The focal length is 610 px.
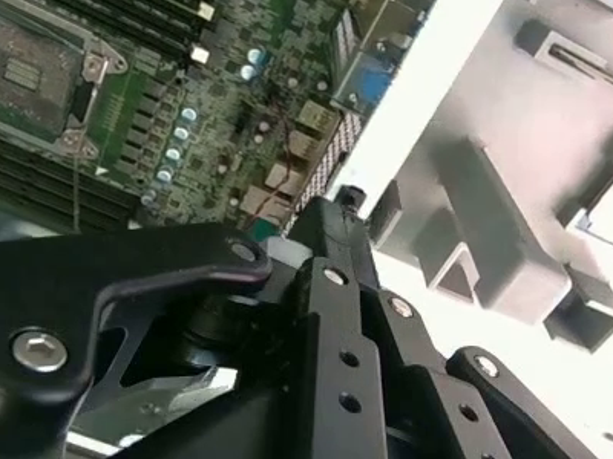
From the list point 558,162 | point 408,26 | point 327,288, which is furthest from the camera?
point 558,162

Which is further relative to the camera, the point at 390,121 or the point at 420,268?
the point at 420,268

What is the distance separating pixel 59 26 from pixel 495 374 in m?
0.297

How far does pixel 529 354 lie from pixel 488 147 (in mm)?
172

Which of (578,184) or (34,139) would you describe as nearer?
(34,139)

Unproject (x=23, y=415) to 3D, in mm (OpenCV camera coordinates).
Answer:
(-31, 20, 64)

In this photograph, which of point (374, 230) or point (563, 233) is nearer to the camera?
point (374, 230)

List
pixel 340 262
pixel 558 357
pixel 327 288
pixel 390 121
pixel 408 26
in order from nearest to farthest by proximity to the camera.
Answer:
1. pixel 327 288
2. pixel 340 262
3. pixel 390 121
4. pixel 408 26
5. pixel 558 357

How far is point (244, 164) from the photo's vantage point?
0.360 meters

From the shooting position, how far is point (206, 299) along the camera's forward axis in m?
0.105

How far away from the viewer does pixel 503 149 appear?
36.5 centimetres

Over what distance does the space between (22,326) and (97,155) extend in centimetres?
30.4

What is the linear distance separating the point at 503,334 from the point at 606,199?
12.5cm

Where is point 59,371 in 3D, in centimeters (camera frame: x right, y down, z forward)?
(-2.9, 1.6, 6.8)

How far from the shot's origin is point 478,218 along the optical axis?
0.304 metres

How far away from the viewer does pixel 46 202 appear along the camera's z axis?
370 mm

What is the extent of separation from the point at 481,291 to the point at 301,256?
14.6 cm

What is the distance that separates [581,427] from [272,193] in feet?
1.097

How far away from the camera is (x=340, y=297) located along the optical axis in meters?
0.111

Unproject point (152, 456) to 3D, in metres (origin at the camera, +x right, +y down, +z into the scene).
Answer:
(-0.018, 0.026, 0.068)

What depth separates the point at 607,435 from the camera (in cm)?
48.8

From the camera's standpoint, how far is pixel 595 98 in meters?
0.350

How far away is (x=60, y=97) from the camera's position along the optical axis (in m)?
0.338
